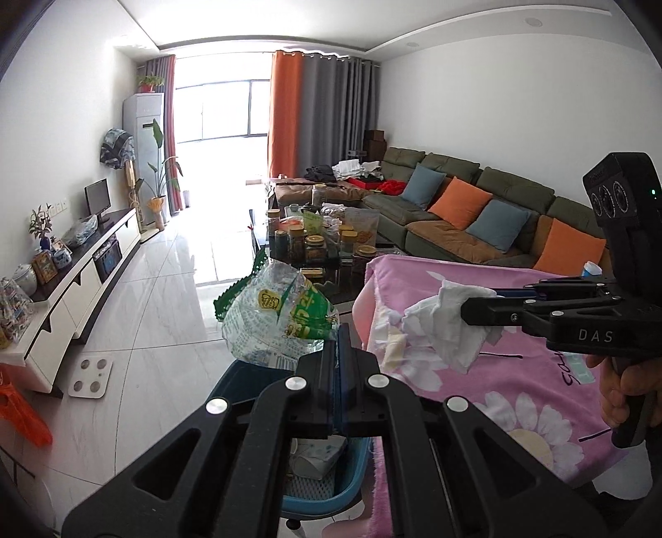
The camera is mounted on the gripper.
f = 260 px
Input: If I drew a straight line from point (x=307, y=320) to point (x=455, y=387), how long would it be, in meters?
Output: Approximately 0.209 meters.
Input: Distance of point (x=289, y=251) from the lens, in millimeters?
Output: About 1200 millimeters.
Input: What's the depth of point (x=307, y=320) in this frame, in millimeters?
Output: The camera is 119 millimeters from point (x=307, y=320).
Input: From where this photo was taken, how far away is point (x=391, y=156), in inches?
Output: 112.7 inches from the camera.
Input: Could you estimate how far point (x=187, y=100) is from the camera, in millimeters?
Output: It's 3225 millimeters away.
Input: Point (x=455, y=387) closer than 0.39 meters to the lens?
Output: yes
